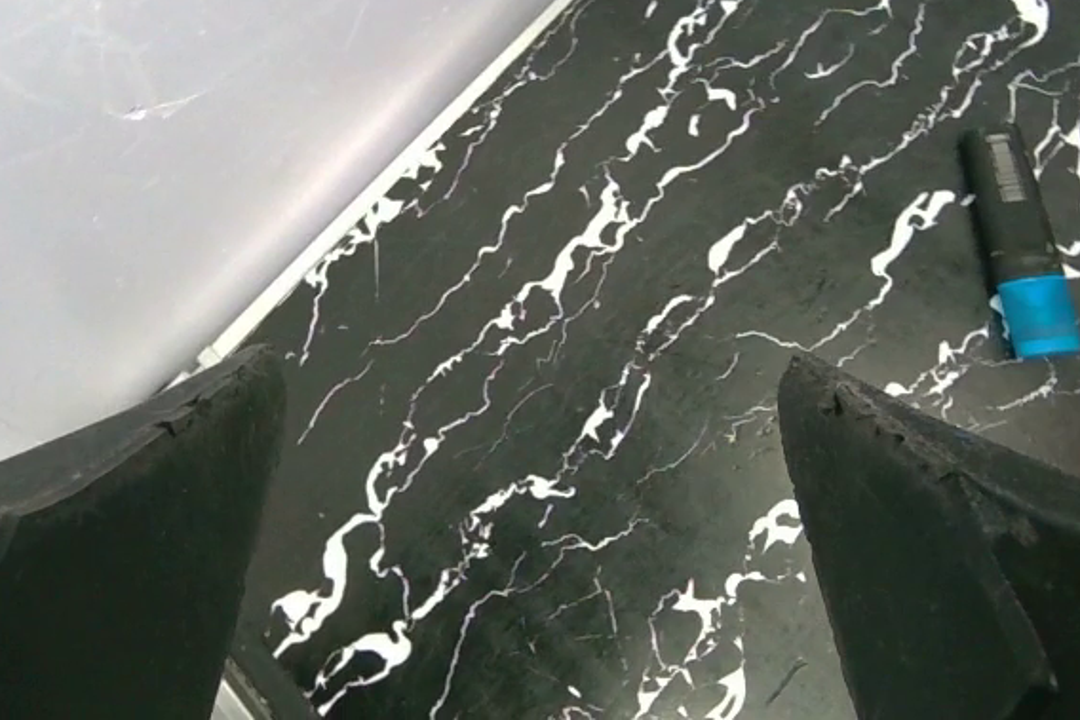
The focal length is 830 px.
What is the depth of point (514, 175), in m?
0.416
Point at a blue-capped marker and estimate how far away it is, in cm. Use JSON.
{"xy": [1008, 208], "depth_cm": 35.5}
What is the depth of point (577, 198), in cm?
40.7
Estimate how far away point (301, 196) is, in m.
0.420
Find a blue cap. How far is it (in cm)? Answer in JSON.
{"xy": [1035, 297], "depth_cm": 34.3}
